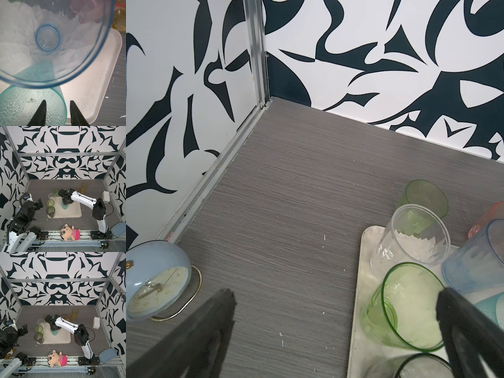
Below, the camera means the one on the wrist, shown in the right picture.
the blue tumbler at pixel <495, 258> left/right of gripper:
Right
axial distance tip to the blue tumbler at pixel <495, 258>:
0.145 meters
